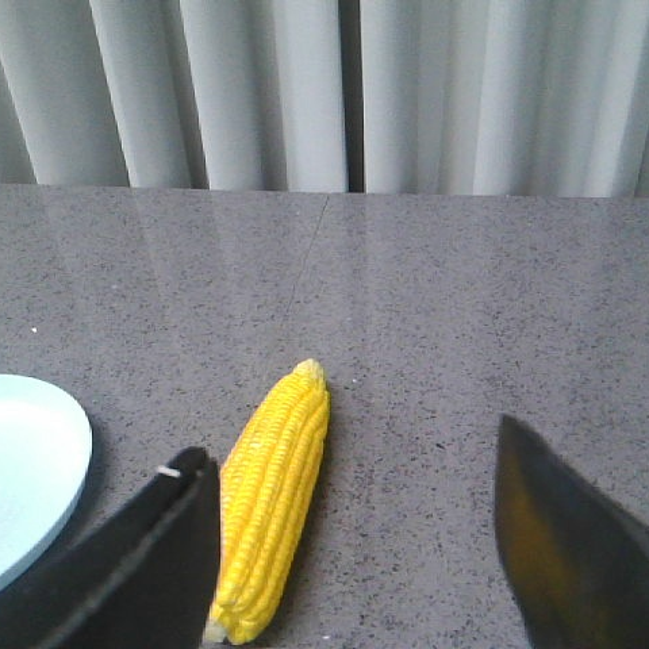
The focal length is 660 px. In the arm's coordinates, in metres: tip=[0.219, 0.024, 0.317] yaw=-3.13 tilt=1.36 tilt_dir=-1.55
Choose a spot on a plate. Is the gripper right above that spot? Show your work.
Plate: at (6, 438)
Going straight down, the gripper lands: below the picture
Offset right in the picture ≈ -0.231 m
Offset up in the picture ≈ 0.224 m
Picture right, in the arm's axes = (cos(yaw), sin(yaw)) = (cos(-3.13), sin(-3.13)) = (-1.000, -0.012)
Picture up, in the arm's axes = (-sin(yaw), cos(yaw)) = (0.012, -1.000)
Move = offset right × picture right + offset up × picture up = -0.231 × (-1.000, -0.012) + 0.224 × (0.012, -1.000) = (0.234, -0.221) m
New position = tip + move = (0.219, 0.024) + (0.234, -0.221) = (0.453, -0.197) m
Distance to move = √(0.234² + (-0.221)²) = 0.322 m
Lined up (within 0.02 m)? 0.322 ≥ 0.02, so no
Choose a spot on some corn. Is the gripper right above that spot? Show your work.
Corn: at (269, 469)
Going straight down, the gripper lands: below the picture
Offset right in the picture ≈ -0.056 m
Offset up in the picture ≈ 0.155 m
Picture right, in the arm's axes = (cos(yaw), sin(yaw)) = (cos(-3.13), sin(-3.13)) = (-1.000, -0.012)
Picture up, in the arm's axes = (-sin(yaw), cos(yaw)) = (0.012, -1.000)
Move = offset right × picture right + offset up × picture up = -0.056 × (-1.000, -0.012) + 0.155 × (0.012, -1.000) = (0.058, -0.154) m
New position = tip + move = (0.219, 0.024) + (0.058, -0.154) = (0.277, -0.130) m
Distance to move = √(0.058² + (-0.154)²) = 0.165 m
Lined up (within 0.02 m)? 0.165 ≥ 0.02, so no
